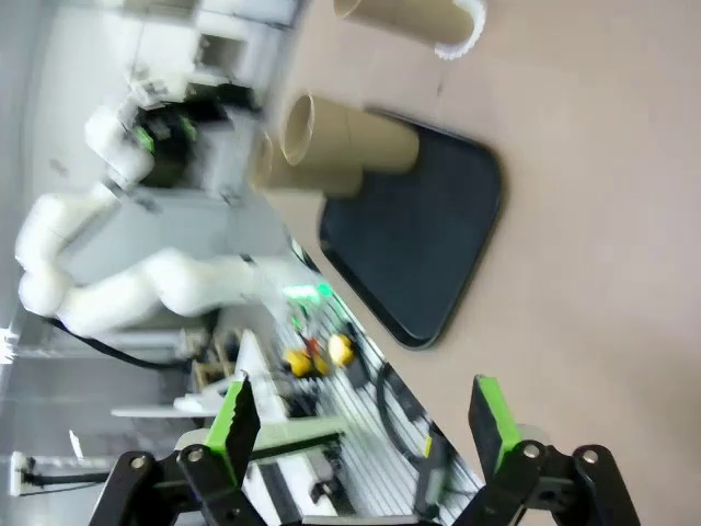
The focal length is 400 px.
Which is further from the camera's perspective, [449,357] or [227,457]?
[449,357]

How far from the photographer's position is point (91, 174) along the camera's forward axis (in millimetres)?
3431

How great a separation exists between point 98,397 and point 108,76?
3.11 m

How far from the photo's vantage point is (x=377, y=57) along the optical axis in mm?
572

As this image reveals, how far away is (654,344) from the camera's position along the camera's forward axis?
245 mm

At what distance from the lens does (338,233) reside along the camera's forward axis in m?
0.66

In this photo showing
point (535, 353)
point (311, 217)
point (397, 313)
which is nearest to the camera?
point (535, 353)

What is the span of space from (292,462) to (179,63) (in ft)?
12.81

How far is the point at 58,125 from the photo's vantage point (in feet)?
9.89

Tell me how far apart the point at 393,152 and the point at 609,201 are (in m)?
0.27

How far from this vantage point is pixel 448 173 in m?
0.44

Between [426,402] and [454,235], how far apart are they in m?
0.20

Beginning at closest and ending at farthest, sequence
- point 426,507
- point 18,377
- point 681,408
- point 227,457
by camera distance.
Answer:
point 227,457, point 681,408, point 426,507, point 18,377

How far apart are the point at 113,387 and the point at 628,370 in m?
4.01

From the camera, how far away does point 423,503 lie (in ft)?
1.97

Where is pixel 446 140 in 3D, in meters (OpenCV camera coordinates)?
(0.111, -0.163, 0.444)

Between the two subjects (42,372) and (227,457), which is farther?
(42,372)

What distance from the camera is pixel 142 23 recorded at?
295.0 centimetres

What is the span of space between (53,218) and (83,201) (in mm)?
95

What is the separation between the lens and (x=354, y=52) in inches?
25.03

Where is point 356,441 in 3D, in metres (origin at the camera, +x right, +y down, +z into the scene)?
(0.008, 0.374, 0.863)

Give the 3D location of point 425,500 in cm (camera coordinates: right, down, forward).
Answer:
(12.4, 37.9, 59.9)

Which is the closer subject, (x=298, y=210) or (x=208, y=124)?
(x=298, y=210)
